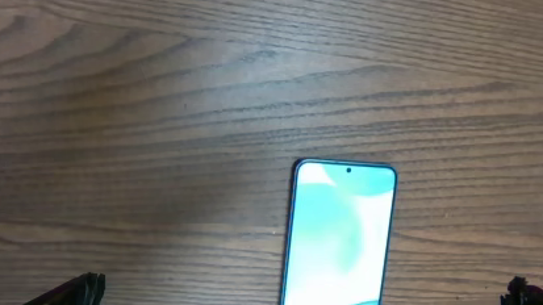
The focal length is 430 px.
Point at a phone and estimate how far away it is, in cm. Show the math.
Pixel: (342, 189)
Edge pixels: (285, 265), (382, 274)
Span in the image = √((382 − 285)² + (274 − 265)²) = 97 px
Actual span ≈ 7.3 cm
Distance from the camera = focal length × actual span / span in the image = 430 × 7.3 / 97 = 32.4 cm
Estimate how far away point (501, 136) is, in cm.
33.4
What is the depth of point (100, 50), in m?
0.26
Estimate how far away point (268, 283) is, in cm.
30.2
